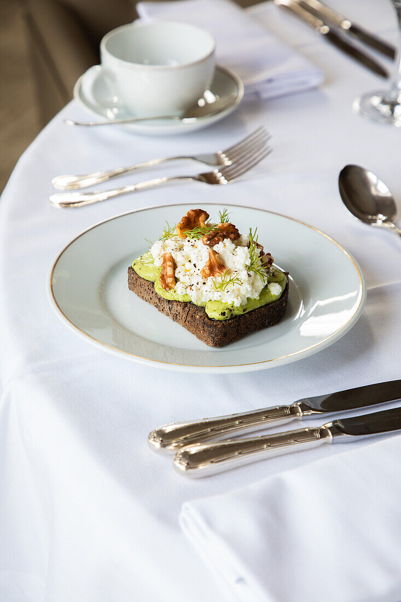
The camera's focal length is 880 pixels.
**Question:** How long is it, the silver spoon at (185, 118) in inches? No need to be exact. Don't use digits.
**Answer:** Six inches.

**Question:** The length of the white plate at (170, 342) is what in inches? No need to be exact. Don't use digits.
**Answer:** Eight inches.

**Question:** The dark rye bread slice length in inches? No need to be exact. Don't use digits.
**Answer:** Four inches.

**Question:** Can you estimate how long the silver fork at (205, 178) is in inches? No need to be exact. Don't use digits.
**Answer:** Seven inches.

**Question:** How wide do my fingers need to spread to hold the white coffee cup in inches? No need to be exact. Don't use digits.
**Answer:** Four inches.

